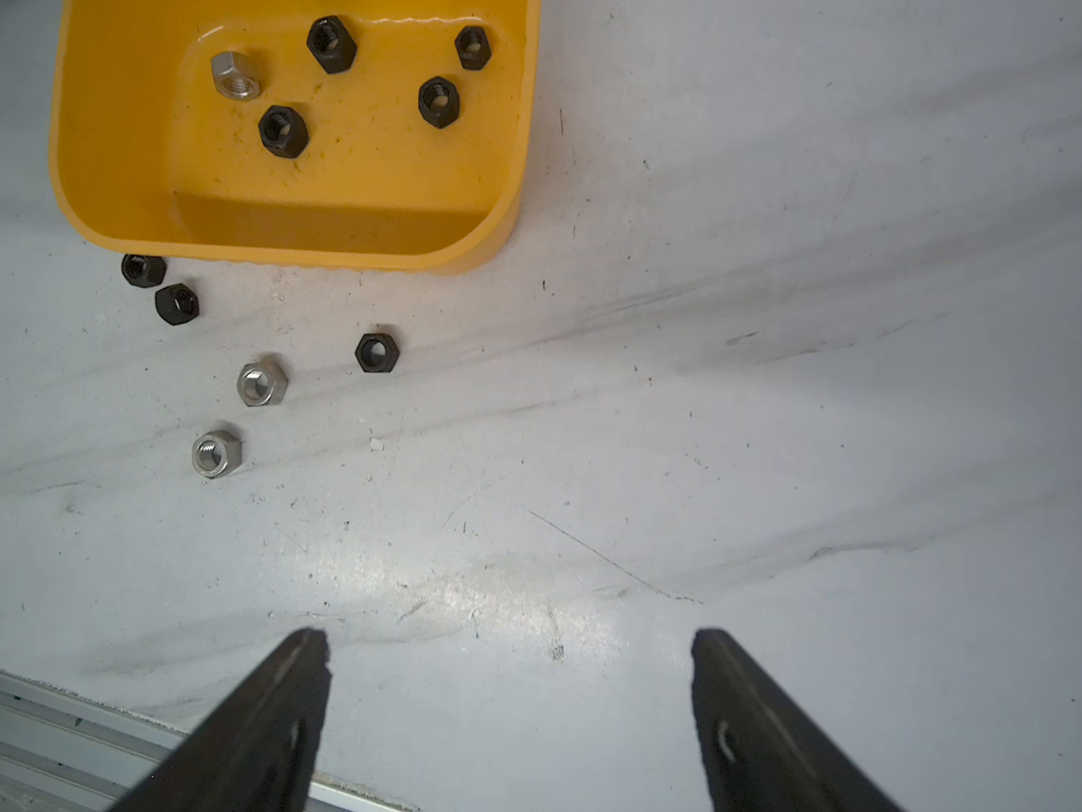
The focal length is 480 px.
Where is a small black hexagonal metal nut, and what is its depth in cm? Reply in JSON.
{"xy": [280, 125], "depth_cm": 28.9}
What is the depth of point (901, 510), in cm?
23.7
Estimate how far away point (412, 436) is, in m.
0.28
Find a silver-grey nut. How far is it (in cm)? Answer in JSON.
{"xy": [218, 447], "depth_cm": 29.2}
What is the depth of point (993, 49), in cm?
23.7
